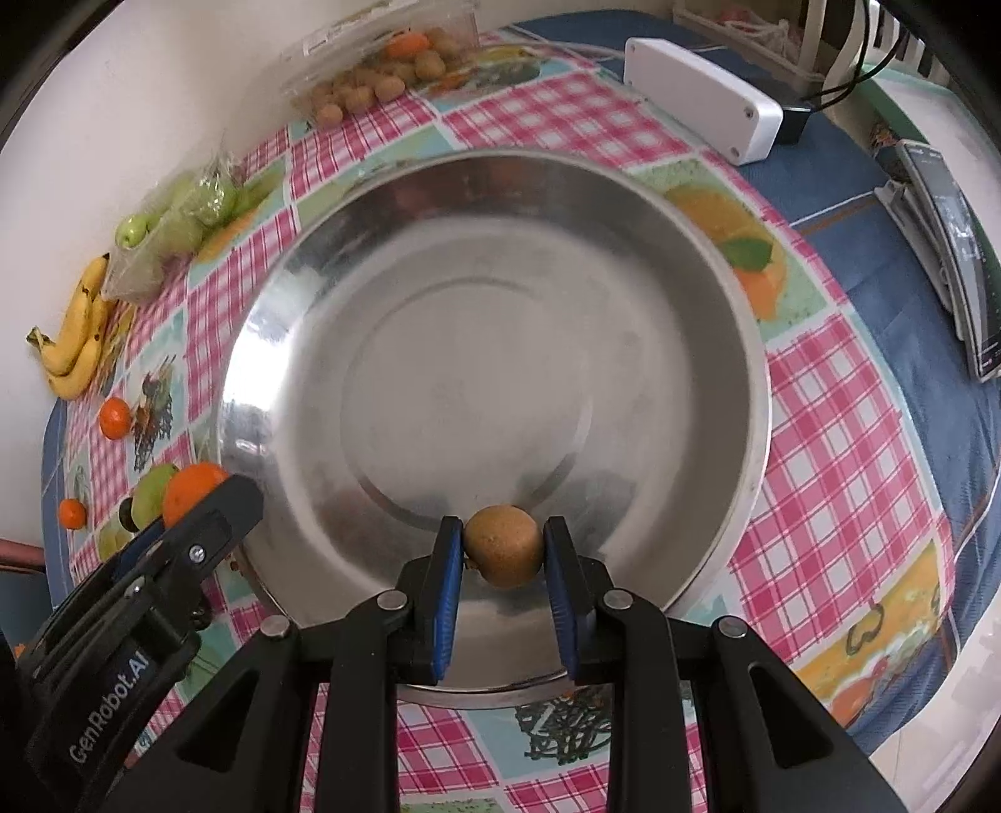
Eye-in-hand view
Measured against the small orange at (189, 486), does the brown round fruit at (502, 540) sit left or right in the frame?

right

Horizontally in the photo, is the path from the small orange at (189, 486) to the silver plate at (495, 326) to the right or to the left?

right

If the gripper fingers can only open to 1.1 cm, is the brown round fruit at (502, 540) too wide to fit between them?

Yep.

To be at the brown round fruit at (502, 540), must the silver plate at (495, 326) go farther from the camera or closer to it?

closer

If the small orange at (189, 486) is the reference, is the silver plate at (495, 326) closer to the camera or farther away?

farther

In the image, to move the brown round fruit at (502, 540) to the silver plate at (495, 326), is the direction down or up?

up

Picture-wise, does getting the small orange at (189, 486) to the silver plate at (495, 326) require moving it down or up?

up

